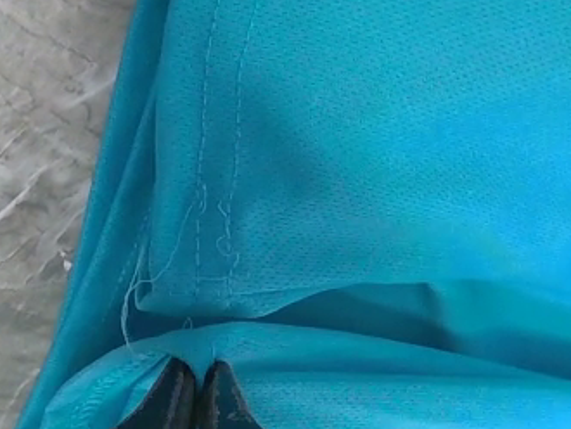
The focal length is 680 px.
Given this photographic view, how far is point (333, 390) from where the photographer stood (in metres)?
0.190

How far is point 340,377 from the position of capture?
0.192 meters

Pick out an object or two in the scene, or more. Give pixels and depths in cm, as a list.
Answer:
- cloth (461, 134): 18.0 cm

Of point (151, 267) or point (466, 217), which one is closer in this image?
point (151, 267)

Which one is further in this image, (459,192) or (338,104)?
(459,192)

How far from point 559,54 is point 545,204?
0.043 meters

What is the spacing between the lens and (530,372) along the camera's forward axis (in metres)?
0.225

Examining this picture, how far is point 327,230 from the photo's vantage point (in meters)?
0.175

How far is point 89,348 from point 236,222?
2.02 inches

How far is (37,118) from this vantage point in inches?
6.04

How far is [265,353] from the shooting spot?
180 millimetres

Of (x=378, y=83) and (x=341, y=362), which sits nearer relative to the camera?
(x=378, y=83)

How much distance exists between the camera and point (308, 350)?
18.7 cm

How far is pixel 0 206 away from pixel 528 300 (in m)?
0.157

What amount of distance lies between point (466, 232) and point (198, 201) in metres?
0.077

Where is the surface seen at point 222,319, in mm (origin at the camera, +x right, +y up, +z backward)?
(-16, -27, -172)

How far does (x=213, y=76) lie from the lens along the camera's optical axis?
15.1 cm

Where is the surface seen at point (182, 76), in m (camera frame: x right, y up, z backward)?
(-0.022, 0.029, -0.148)
